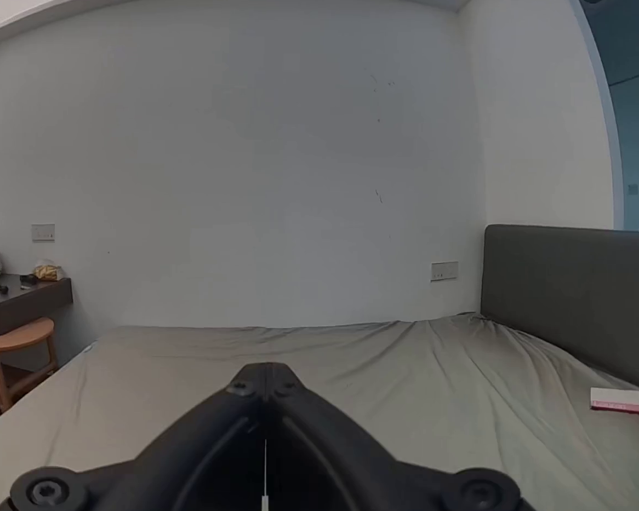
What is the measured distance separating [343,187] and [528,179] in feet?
3.068

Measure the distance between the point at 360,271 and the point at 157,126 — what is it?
1233 millimetres

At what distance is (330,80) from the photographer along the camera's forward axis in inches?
55.47

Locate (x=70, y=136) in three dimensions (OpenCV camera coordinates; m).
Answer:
(-1.282, -0.616, 1.180)

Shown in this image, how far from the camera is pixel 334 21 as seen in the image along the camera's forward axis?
54.13 inches

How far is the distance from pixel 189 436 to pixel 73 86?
1917 millimetres

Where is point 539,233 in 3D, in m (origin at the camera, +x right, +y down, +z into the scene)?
(0.999, -0.078, 1.199)

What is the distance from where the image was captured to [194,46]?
1256mm

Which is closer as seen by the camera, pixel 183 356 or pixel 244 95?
pixel 183 356

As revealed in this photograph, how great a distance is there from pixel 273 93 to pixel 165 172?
654 millimetres

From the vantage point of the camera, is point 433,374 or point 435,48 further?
point 435,48

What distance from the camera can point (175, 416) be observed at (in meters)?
0.741

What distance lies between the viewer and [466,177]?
1.601m

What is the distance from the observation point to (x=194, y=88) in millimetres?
1287

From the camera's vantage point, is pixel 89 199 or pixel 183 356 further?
pixel 89 199

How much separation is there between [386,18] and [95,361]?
88.04 inches

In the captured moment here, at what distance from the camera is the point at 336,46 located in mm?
1393

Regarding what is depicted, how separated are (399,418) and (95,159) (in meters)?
1.695

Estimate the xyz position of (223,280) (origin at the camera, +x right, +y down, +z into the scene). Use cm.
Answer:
(-45.0, 12.4, 142.9)

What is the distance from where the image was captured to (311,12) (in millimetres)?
1347

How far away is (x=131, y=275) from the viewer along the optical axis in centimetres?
134.1
